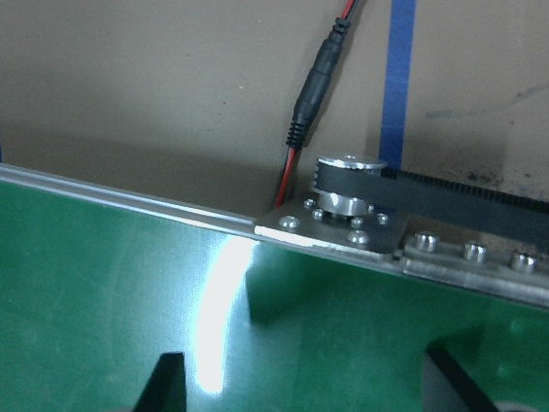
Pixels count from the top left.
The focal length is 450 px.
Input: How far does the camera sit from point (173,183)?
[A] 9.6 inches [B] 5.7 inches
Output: A
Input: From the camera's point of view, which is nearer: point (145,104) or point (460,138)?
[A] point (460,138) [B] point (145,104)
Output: A
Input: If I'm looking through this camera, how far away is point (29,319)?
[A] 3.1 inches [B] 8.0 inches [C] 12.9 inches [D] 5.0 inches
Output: B
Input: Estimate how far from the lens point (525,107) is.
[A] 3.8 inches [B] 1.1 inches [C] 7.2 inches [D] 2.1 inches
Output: C
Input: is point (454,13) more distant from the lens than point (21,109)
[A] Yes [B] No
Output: B
